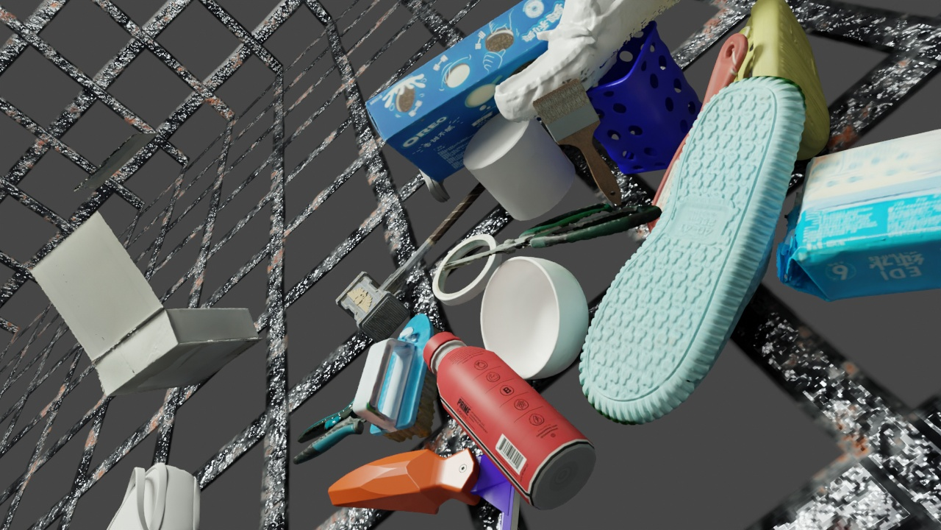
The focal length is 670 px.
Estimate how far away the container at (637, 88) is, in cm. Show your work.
Opposite edges: (600, 79), (667, 167)
Actual span across the line of sight ≈ 10.7 cm
Apparent span = √((667 − 600)² + (167 − 79)²) = 111 px
Depth = focal length × actual span ÷ apparent span = 670 × 10.7 ÷ 111 = 64.6 cm
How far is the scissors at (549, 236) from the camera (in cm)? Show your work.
Opposite edges: (447, 258), (662, 209)
Actual span across the line of sight ≈ 19.1 cm
Apparent span = √((662 − 447)² + (258 − 209)²) = 221 px
Depth = focal length × actual span ÷ apparent span = 670 × 19.1 ÷ 221 = 57.9 cm
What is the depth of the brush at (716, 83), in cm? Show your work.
Opposite edges: (743, 34), (647, 228)
Actual span across the line of sight ≈ 17.9 cm
Apparent span = √((743 − 647)² + (228 − 34)²) = 216 px
Depth = focal length × actual span ÷ apparent span = 670 × 17.9 ÷ 216 = 55.5 cm
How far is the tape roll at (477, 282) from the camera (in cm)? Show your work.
Opposite edges: (437, 298), (495, 240)
Actual span across the line of sight ≈ 9.3 cm
Apparent span = √((495 − 437)² + (298 − 240)²) = 82 px
Depth = focal length × actual span ÷ apparent span = 670 × 9.3 ÷ 82 = 76.0 cm
